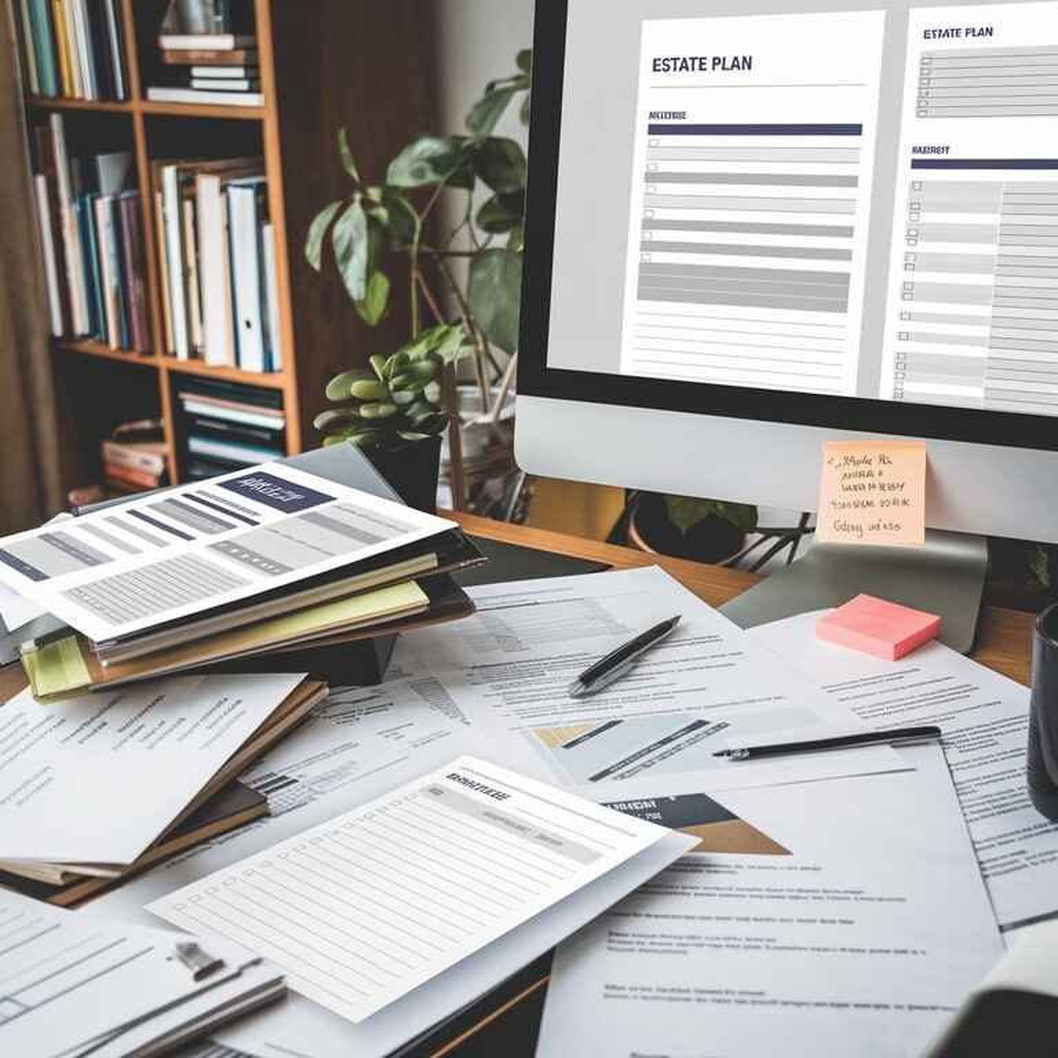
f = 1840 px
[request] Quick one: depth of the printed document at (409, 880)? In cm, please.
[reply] 97.4 centimetres, roughly.
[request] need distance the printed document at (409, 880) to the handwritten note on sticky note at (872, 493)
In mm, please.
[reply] Estimated: 450 millimetres.
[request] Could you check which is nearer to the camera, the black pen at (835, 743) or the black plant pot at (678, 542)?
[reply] It's the black pen.
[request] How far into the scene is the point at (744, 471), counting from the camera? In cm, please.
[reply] Roughly 128.3 centimetres.
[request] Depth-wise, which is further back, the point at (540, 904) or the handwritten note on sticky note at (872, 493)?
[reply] The handwritten note on sticky note at (872, 493) is the farther one.
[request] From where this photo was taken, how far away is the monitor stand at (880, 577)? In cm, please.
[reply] Somewhere near 133.0 centimetres.
